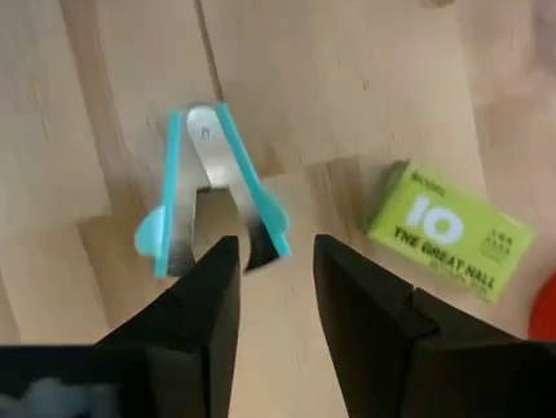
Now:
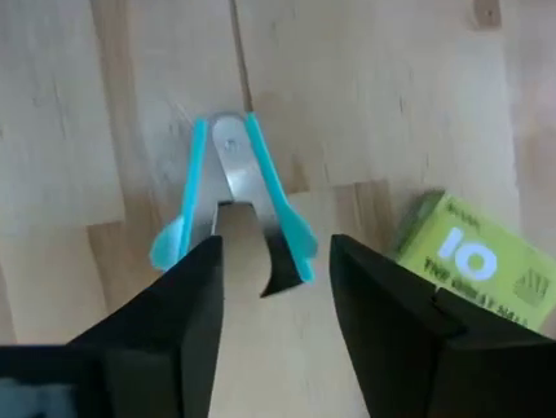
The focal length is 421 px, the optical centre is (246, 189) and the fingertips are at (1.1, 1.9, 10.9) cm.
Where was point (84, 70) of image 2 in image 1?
[61, 73]
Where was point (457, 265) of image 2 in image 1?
[425, 231]
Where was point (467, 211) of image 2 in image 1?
[431, 179]
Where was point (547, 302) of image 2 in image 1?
[512, 259]
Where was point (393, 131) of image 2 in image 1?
[358, 109]
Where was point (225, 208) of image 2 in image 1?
[204, 194]
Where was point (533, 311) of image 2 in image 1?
[499, 268]
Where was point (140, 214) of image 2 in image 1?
[124, 206]
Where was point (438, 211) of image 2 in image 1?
[404, 181]
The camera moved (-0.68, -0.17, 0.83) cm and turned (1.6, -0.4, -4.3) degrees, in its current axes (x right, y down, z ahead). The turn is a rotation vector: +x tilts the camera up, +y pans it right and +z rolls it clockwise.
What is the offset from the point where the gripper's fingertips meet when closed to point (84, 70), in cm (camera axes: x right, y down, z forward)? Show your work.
In image 1: (61, 73)
Lens distortion: small
Without the rotation = (61, 73) rotated by (-1.6, 0.4, 4.3) degrees = (75, 73)
Disparity in x = 75 - 84 = -9 px, too small to triangulate
Depth ≈ 13.7 cm
Right of the camera = (x - centre x) · depth / focal length = (84 - 246) · 13.7 / 421 = -5.3 cm
Down from the camera = (y - centre y) · depth / focal length = (70 - 189) · 13.7 / 421 = -3.9 cm
From the fingertips = (right, down, depth) - fingertips = (-5.3, -3.9, 13.7) - (1.1, 1.9, 10.9) = (-6.4, -5.8, 2.8) cm
If I closed now, would that point be between the fingertips? no
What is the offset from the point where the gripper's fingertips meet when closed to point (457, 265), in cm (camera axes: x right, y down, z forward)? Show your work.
In image 1: (425, 231)
Lens distortion: small
Without the rotation = (425, 231) rotated by (-1.6, 0.4, 4.3) degrees = (425, 257)
Disparity in x = 425 - 457 = -32 px
Pixels from centre = 425 - 246 = 179 px
Depth = (focal length · move right - pixels from centre · move ahead) / disparity = (421 · (-0.68) - 179 · 0.83) / (-32) = (-286.28 - 148.57) / (-32) = -434.85 / (-32) = 13.6 cm
Right of the camera = (x - centre x) · depth / focal length = (457 - 246) · 13.6 / 421 = 6.8 cm
Down from the camera = (y - centre y) · depth / focal length = (265 - 189) · 13.6 / 421 = 2.5 cm
From the fingertips = (right, down, depth) - fingertips = (6.8, 2.5, 13.6) - (1.1, 1.9, 10.9) = (5.7, 0.6, 2.7) cm
If I closed now, would that point be between the fingertips? no
